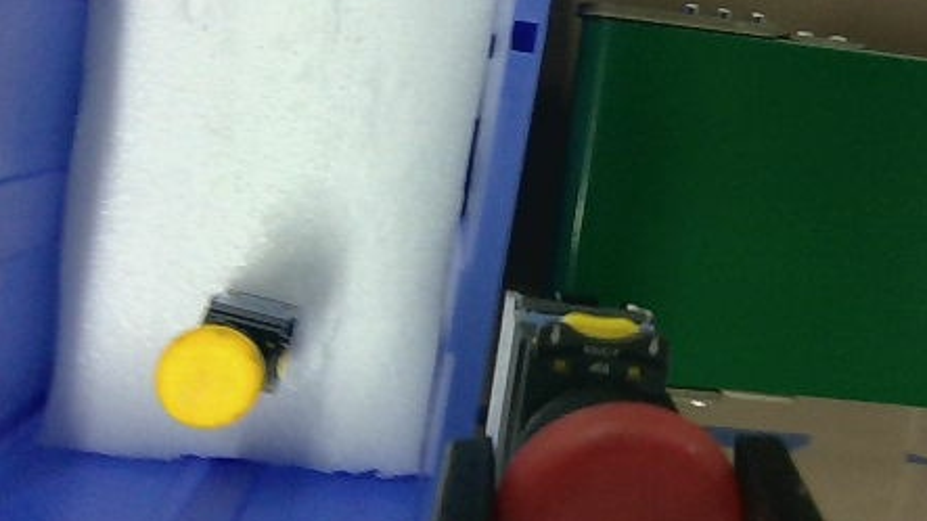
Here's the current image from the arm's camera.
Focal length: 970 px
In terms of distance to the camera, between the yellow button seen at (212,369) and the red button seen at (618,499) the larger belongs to the yellow button.
